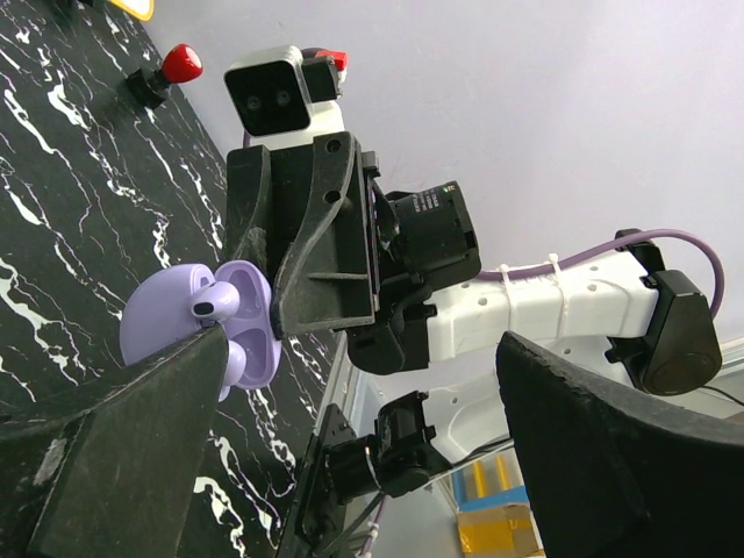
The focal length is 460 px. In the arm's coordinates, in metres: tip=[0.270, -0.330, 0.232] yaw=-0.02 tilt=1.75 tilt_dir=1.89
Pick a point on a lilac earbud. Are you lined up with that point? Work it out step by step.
Lilac earbud: pixel (215, 302)
Where the gripper would land if lowered straight down: (243, 390)
Offset right in the image ~ -0.034 m
Offset up in the image ~ -0.001 m
Image right, in the arm's axes = (cos(yaw), sin(yaw)) = (cos(-0.02), sin(-0.02)) = (1.000, -0.020)
Image up, in the arm's axes = (-sin(yaw), cos(yaw)) = (0.020, 1.000)
Move = offset right * image right + offset up * image up = -0.034 * (1.000, -0.020) + (-0.001) * (0.020, 1.000) = (-0.034, 0.000) m
Goal = tip + move = (0.270, -0.330) + (-0.034, 0.000) = (0.236, -0.330) m
Length of the move = sqrt((-0.034)**2 + 0.000**2) = 0.034 m
Lined up (within 0.02 m)? 0.034 >= 0.02, so no
